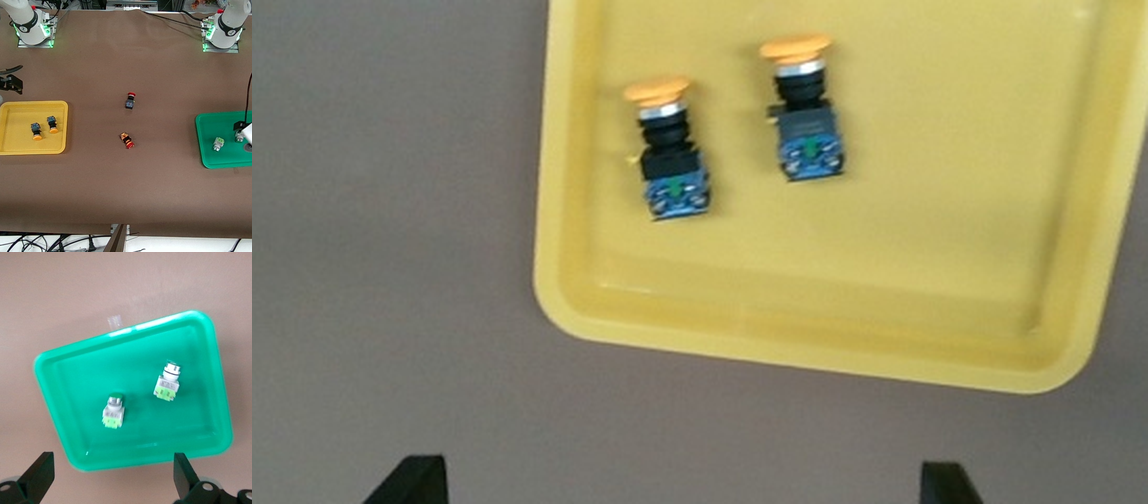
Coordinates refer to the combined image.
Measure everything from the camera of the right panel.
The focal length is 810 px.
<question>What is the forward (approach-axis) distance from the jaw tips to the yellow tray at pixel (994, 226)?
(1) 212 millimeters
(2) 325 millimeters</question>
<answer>(2)</answer>
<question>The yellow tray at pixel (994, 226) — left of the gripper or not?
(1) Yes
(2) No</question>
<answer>(2)</answer>
